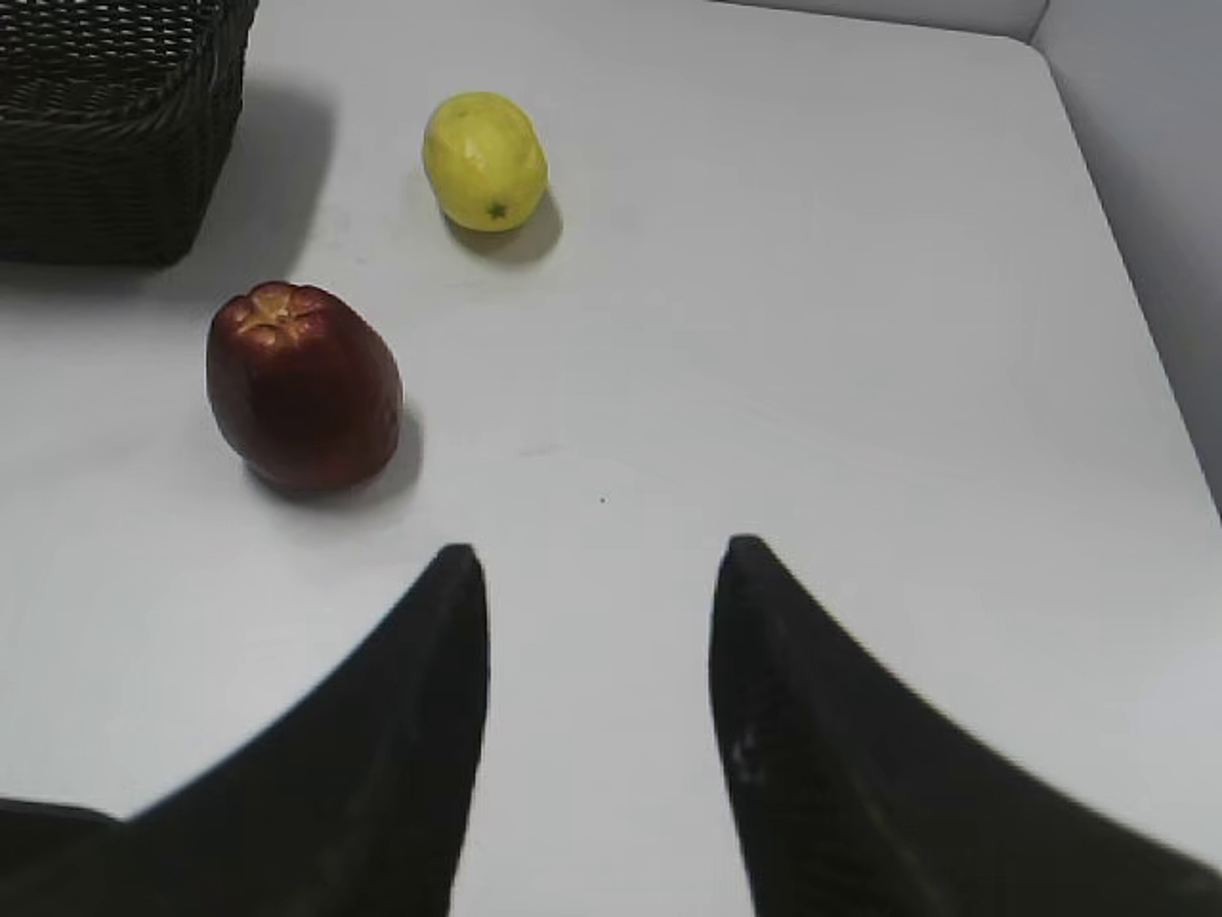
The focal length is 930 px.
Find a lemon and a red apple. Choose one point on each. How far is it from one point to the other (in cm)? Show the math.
Lemon: pixel (485, 159), depth ≈ 48.1 cm
Red apple: pixel (302, 386), depth ≈ 36.7 cm
Gap in the image plane ≈ 13.3 cm
Depth gap = 48.1 - 36.7 = 11.4 cm
Total distance = √(gap in the image plane² + depth gap²) = √(13.3² + 11.4²) = 17.5 cm
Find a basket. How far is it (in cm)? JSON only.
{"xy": [104, 134], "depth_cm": 41.3}
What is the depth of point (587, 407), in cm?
44.7
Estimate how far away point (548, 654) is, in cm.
37.1
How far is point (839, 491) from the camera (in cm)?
41.6
